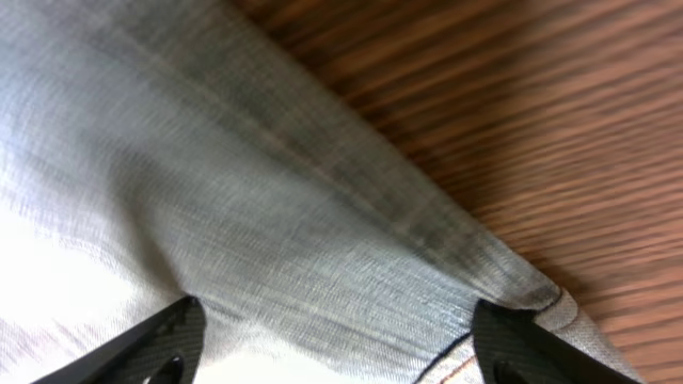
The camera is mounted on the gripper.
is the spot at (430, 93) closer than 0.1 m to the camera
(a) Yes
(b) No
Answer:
a
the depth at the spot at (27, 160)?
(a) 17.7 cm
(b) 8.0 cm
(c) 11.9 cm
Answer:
b
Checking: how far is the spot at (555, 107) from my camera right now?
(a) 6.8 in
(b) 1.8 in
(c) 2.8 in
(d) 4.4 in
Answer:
c
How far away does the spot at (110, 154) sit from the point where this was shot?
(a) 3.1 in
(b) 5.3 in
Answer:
a
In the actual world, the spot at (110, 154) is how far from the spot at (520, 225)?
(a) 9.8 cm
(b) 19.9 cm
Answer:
a
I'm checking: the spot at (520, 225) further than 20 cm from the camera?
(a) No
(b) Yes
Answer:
a
